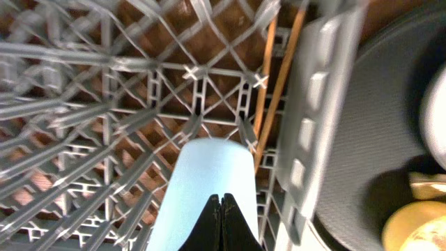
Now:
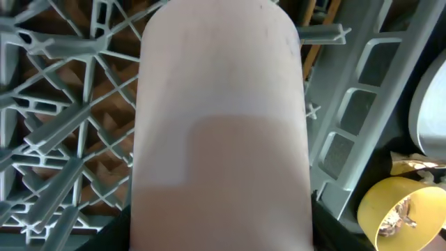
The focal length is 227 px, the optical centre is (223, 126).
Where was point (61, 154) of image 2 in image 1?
[95, 182]
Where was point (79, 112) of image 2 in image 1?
[98, 153]
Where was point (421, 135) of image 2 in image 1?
out of view
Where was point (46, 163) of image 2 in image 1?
[87, 189]
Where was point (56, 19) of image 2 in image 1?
[86, 91]
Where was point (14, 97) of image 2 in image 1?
[66, 145]
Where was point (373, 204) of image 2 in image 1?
[396, 231]
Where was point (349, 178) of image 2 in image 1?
[303, 203]
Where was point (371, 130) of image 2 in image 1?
[314, 157]
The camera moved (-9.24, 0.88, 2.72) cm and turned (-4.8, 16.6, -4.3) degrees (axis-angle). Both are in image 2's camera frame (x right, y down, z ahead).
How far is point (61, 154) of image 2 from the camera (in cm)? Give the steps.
In image 1: (95, 182)
Lens distortion: small
Without the rotation = (95, 182) rotated by (4.8, -16.6, 4.3) degrees = (-13, 159)
Disparity in x = -13 - 61 = -74 px
Pixels from centre = -13 - 223 = -236 px
Depth = (focal length * move right - pixels from centre * move ahead) / disparity = (227 * (-9.24) - (-236) * 2.72) / (-74) = (-2097.48 - (-641.92)) / (-74) = -1455.56 / (-74) = 19.7 cm
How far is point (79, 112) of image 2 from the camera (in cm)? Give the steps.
In image 1: (98, 153)
Lens distortion: small
Without the rotation = (98, 153) rotated by (4.8, -16.6, 4.3) degrees = (-8, 123)
Disparity in x = -8 - 79 = -87 px
Pixels from centre = -8 - 223 = -231 px
Depth = (focal length * move right - pixels from centre * move ahead) / disparity = (227 * (-9.24) - (-231) * 2.72) / (-87) = (-2097.48 - (-628.32)) / (-87) = -1469.16 / (-87) = 16.9 cm
